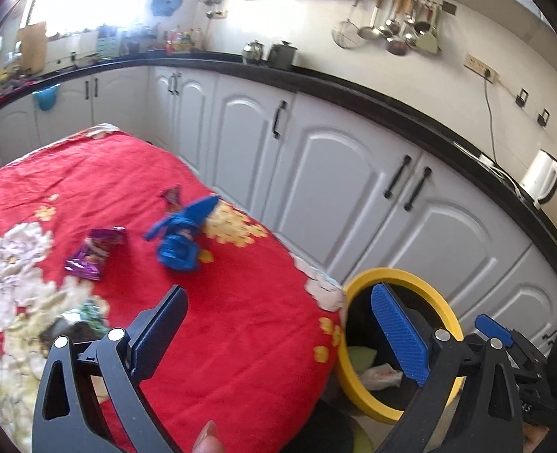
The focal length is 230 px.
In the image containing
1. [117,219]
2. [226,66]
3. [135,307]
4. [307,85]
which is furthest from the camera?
[226,66]

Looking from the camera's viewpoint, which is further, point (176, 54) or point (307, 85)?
point (176, 54)

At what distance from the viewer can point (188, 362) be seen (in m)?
0.147

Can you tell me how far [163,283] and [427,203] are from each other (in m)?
0.564

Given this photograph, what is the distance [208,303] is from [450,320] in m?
0.409

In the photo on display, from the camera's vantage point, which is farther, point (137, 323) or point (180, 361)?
point (180, 361)

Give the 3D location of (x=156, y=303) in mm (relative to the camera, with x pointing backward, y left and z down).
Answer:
(-177, 112, 70)

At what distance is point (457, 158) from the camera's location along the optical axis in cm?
36.5

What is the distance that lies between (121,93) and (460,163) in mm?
1720

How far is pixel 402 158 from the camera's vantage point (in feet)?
1.555

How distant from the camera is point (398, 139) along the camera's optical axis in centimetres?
46.2

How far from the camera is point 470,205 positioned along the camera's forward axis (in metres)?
0.392

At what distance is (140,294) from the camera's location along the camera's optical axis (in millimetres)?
178

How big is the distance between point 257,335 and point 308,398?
0.076 metres

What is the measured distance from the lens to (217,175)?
988 millimetres

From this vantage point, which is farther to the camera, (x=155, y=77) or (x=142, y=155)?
(x=155, y=77)

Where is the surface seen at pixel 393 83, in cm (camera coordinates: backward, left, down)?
(-80.4, -53.9, -66.9)

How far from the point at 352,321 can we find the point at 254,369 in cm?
32.0

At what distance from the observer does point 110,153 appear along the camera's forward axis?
0.327 meters

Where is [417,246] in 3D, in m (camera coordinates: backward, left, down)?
(-0.526, -0.375, 0.054)

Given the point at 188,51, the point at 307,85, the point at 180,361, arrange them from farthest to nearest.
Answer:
1. the point at 188,51
2. the point at 307,85
3. the point at 180,361

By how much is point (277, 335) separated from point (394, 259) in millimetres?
523

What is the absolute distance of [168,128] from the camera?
1.145m
